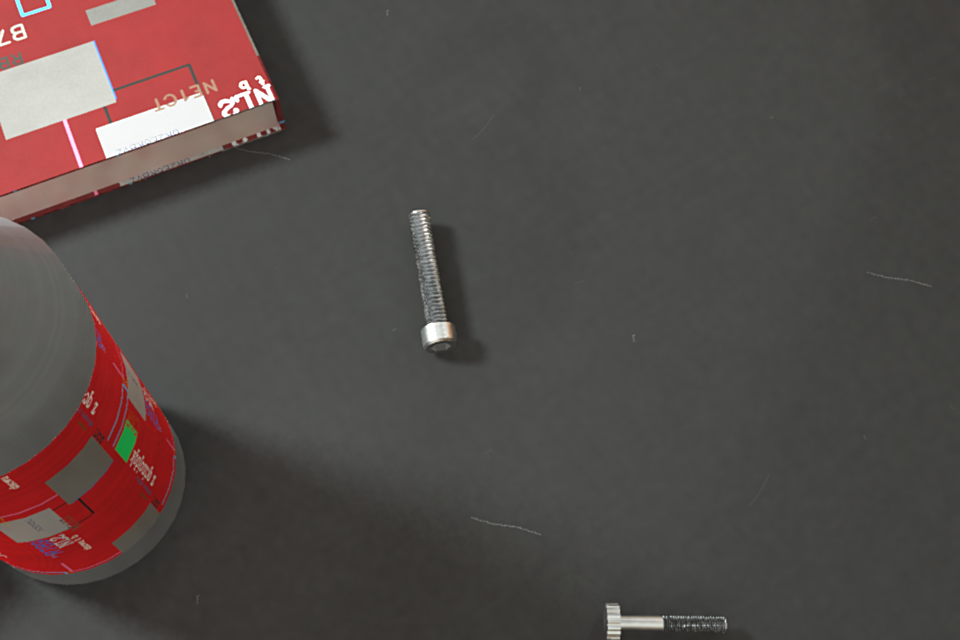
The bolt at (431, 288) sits 16.3 inches from the camera.
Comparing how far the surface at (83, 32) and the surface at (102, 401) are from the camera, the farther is the surface at (83, 32).
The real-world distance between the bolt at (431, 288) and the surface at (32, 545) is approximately 6.2 inches.
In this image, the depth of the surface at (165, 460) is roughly 14.3 inches.
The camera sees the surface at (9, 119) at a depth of 16.8 inches.
